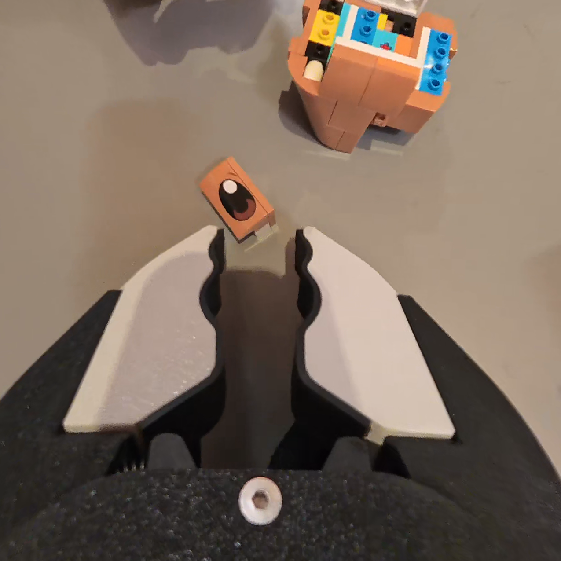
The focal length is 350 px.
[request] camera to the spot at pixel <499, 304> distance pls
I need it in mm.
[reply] 151
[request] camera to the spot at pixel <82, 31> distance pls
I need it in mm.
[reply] 190
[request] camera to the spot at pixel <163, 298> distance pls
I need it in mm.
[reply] 90
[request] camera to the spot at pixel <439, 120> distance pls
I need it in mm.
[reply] 170
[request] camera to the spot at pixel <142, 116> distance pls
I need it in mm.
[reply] 177
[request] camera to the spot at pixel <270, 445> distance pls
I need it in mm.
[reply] 143
